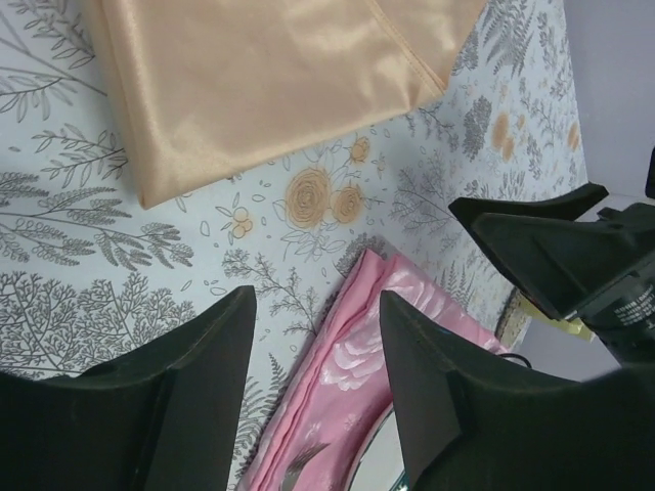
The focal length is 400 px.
Is the distance from the camera to the surface at (113, 248) greater than the distance to the surface at (509, 40)? (Y/N) -> N.
For the surface at (429, 45) and the surface at (559, 171), which is farther from the camera? -> The surface at (559, 171).
Please report the distance between the lens and the surface at (446, 266). -> 43.8 centimetres.
How far are the surface at (126, 260) and the surface at (509, 40) from each other? -> 40.5 centimetres.
